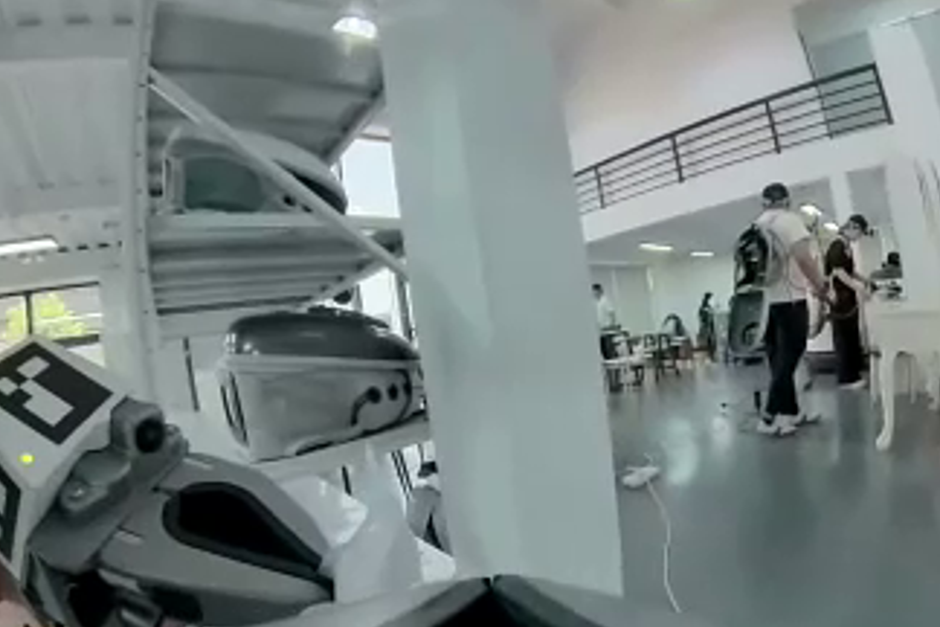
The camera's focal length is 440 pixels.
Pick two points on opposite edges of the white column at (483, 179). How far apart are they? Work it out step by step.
Physical span ≈ 31.1 cm
Edges: (398, 191), (571, 168)
Span in pixels = sqrt((571 - 398)^2 + (191 - 168)^2) = 175 px
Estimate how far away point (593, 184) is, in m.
7.17
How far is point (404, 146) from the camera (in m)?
0.73
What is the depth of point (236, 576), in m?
0.16
